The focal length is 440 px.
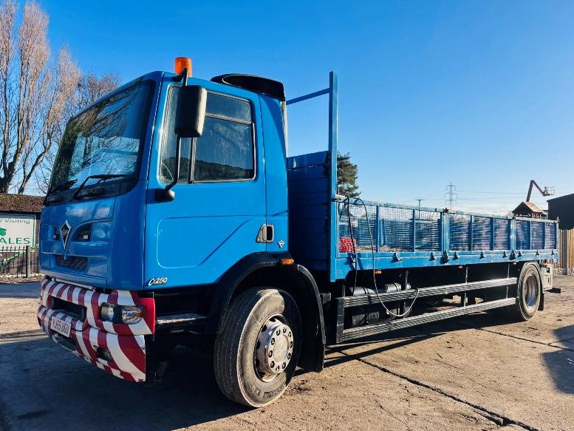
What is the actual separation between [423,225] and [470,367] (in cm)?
181

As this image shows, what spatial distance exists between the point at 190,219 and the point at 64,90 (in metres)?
25.2

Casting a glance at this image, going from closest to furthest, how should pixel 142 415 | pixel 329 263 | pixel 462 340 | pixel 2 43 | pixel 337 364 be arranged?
pixel 142 415 < pixel 329 263 < pixel 337 364 < pixel 462 340 < pixel 2 43

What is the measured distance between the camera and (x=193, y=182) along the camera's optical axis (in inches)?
138

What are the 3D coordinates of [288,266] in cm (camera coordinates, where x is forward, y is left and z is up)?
(402, -1, -47)

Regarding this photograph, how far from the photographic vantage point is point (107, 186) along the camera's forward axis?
3.38 meters

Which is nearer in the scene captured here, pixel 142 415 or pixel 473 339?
pixel 142 415

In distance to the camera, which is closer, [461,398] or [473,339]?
[461,398]

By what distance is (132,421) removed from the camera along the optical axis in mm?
3563

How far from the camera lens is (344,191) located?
529 centimetres

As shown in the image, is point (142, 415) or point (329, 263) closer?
point (142, 415)

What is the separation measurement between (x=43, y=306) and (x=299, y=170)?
291 centimetres

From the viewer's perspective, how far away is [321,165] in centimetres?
454

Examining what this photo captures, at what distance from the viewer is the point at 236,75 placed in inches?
161

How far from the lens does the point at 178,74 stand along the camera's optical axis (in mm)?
3579

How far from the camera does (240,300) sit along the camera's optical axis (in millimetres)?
3732

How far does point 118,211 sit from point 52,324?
1.46m

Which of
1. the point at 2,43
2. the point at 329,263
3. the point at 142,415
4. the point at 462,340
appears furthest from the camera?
the point at 2,43

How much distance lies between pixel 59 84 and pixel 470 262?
82.1 feet

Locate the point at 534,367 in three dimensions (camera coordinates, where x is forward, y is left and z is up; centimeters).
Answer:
(524, -298, -183)

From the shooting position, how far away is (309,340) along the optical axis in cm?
429

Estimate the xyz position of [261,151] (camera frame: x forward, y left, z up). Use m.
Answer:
(4.06, 0.24, 0.60)

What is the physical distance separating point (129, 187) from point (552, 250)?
868cm
